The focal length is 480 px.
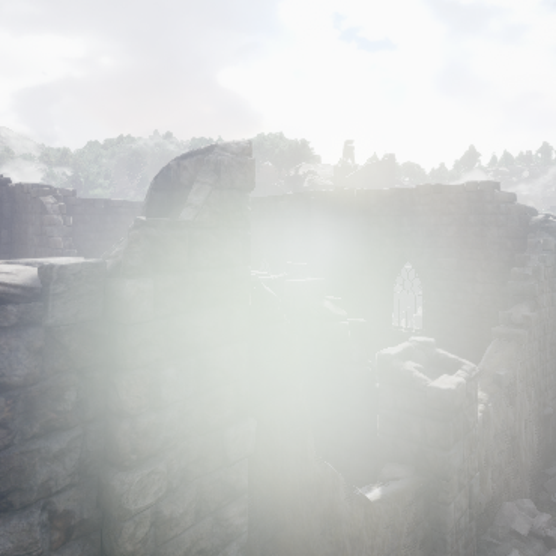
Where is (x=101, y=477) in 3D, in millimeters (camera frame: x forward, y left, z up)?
(4165, 1321, -1488)

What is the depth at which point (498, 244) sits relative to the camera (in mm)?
16612

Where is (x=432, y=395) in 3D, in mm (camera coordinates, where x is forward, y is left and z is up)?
(8164, -2606, -1926)

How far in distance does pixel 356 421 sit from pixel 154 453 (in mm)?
6243

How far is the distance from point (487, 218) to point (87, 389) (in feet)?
52.2

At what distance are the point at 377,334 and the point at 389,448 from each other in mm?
11846

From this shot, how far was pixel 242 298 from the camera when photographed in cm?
477

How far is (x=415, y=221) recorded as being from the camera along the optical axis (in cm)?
1876

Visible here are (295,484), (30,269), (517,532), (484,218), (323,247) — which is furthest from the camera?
(323,247)

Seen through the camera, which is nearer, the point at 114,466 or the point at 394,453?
the point at 114,466

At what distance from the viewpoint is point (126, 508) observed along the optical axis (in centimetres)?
403

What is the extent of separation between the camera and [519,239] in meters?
16.1

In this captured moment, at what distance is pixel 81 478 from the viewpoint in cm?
412

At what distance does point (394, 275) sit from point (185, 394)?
16.6m

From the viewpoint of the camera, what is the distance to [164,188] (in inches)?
206

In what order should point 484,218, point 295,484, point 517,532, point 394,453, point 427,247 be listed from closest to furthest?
point 295,484, point 394,453, point 517,532, point 484,218, point 427,247

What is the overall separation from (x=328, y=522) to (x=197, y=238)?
4124 mm

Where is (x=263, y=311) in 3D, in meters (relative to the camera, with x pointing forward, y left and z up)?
(5.42, 0.13, -0.34)

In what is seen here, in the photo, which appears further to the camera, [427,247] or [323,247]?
[323,247]

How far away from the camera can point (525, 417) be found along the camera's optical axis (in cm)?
1255

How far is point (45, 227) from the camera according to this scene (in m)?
19.1

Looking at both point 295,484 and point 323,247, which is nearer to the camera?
point 295,484

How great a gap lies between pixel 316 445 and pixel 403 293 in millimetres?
42977
